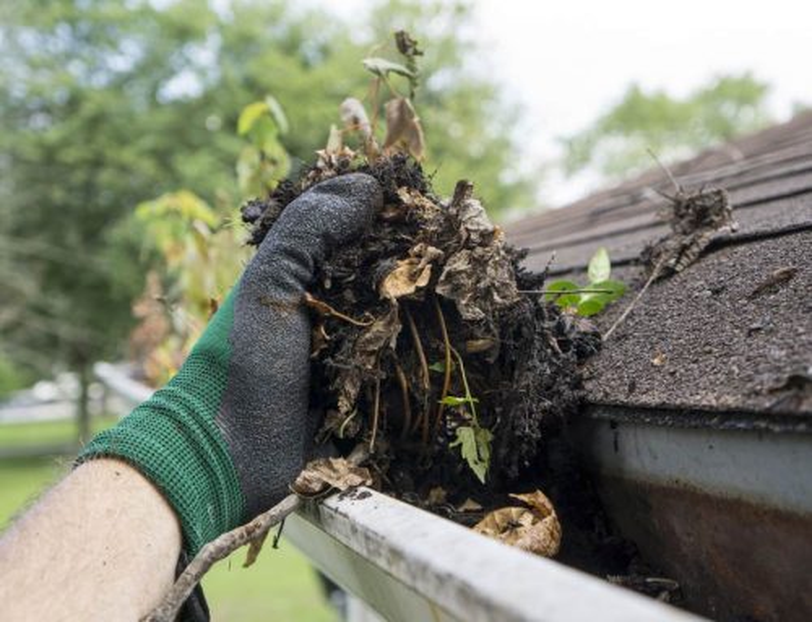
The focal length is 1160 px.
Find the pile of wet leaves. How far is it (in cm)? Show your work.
Pixel: (436, 343)
Opposite edges: (341, 151), (530, 509)
Apparent span = sqrt((530 - 341)**2 + (509 - 151)**2) = 405 px
Real span ~ 19.1 cm
Distance = focal length * real span / apparent span = 1160 * 19.1 / 405 = 54.7 cm
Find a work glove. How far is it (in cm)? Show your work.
Pixel: (244, 379)
Opposite edges: (185, 551), (345, 177)
Apparent span = sqrt((345 - 185)**2 + (551 - 177)**2) = 407 px
Real span ~ 19.0 cm
Distance = focal length * real span / apparent span = 1160 * 19.0 / 407 = 54.2 cm
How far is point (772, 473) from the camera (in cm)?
43.3
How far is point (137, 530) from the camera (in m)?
0.503
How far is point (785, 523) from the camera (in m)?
0.438
